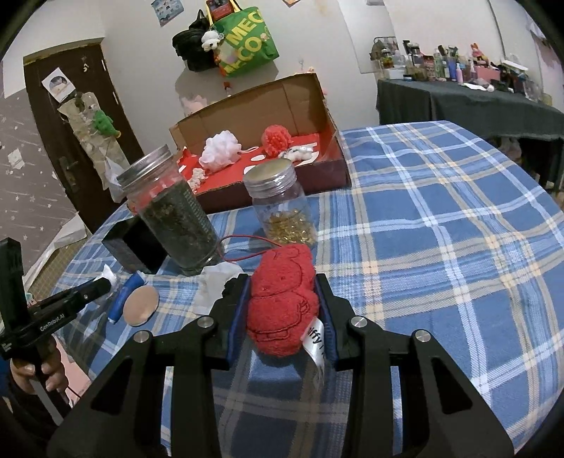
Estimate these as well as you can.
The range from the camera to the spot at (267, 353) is 92 mm.
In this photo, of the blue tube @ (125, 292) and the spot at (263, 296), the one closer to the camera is the spot at (263, 296).
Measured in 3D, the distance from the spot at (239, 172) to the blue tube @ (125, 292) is 279 mm.
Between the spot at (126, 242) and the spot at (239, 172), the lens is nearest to the spot at (126, 242).
